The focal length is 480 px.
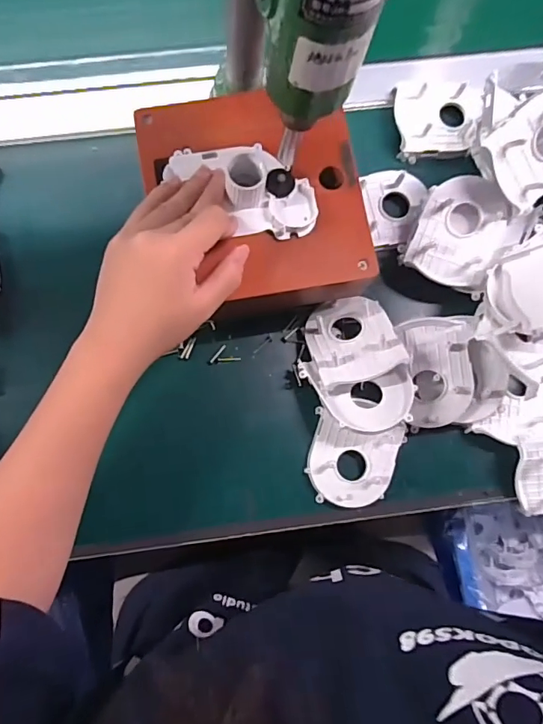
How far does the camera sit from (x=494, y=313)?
0.384 m

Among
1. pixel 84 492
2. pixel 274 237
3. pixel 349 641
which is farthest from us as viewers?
pixel 274 237

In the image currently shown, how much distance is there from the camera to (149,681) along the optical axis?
22.1cm

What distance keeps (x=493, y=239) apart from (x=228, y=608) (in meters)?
0.346

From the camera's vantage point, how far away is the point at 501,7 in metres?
0.927

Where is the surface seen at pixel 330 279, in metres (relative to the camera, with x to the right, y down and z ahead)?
(0.040, -0.056, 0.354)

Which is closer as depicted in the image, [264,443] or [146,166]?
[146,166]

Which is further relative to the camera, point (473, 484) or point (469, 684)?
point (473, 484)

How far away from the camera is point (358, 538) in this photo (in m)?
0.517

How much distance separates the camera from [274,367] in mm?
397

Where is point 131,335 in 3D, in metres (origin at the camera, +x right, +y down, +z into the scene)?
(-0.088, -0.015, 0.294)

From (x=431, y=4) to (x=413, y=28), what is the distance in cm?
4.9

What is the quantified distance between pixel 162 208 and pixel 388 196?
0.209 m

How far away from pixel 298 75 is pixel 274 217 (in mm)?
117

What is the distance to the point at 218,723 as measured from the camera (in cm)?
20.4

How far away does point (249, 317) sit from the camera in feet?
1.321

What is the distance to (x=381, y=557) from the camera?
0.516m

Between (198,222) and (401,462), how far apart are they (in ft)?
0.789

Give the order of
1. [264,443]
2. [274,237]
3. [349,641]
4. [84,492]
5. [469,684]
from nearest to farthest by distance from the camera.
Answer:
[469,684] → [349,641] → [84,492] → [274,237] → [264,443]

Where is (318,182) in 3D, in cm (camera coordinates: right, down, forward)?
(3.1, -12.4, 35.4)

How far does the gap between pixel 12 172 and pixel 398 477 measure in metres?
0.411

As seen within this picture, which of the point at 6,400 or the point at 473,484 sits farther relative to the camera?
the point at 473,484

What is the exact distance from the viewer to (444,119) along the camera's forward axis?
0.449m
